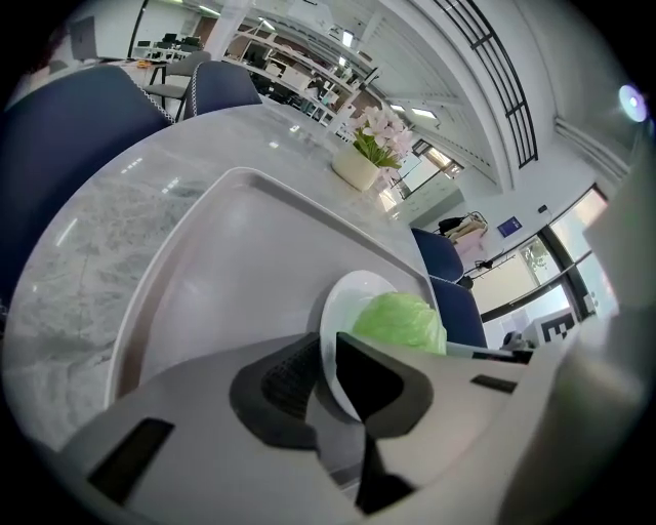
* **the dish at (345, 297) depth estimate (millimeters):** 142
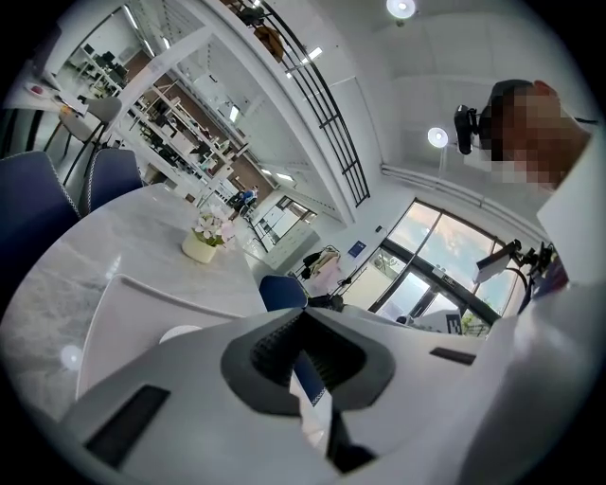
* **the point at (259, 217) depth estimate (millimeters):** 5779
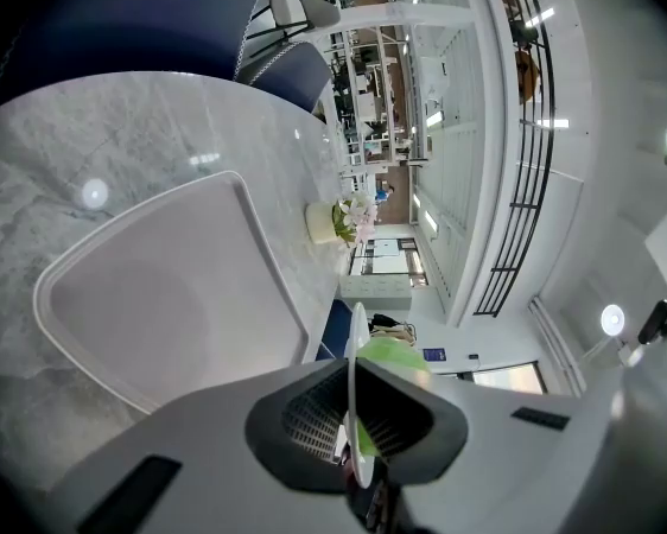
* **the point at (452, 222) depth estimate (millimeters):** 3314
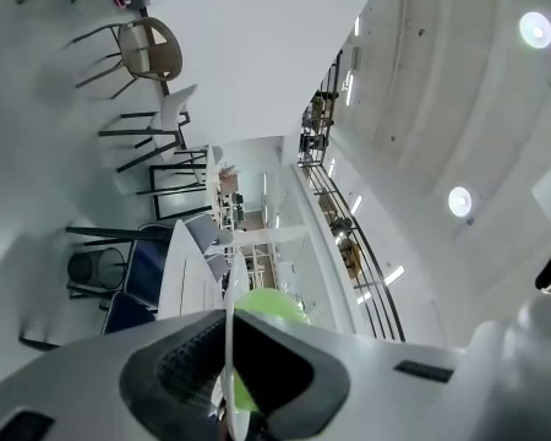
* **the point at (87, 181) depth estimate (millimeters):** 816
